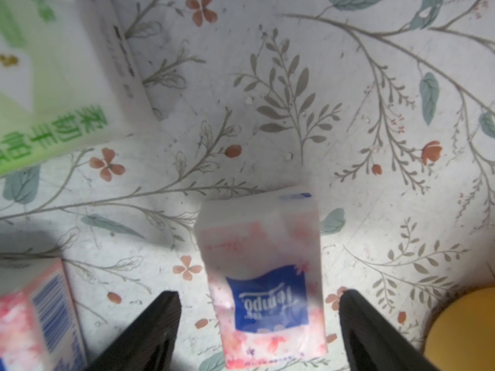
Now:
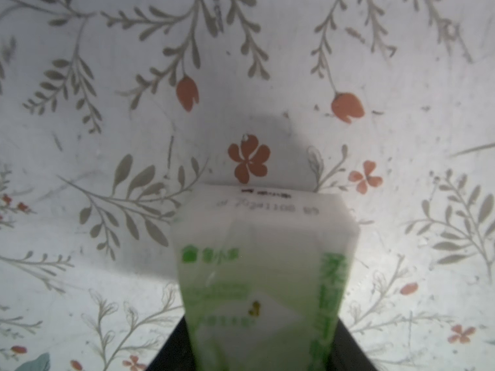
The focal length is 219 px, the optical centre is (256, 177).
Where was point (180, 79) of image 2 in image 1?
out of view
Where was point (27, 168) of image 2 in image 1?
out of view
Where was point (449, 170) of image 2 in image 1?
[275, 29]
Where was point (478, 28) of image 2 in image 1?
out of view
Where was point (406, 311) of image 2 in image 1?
[229, 177]
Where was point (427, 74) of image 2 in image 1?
out of view
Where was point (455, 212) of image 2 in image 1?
[277, 77]
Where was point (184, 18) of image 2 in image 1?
out of view
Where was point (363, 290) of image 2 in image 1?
[190, 141]
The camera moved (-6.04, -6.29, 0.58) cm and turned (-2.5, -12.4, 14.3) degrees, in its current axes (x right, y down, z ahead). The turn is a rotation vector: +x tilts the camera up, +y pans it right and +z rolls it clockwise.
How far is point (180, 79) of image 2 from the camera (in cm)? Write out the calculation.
Match in image 1: out of view, so can't triangulate
Depth: about 7.7 cm
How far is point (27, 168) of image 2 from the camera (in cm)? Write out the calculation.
Match in image 1: out of view, so can't triangulate
Depth: about 8.8 cm
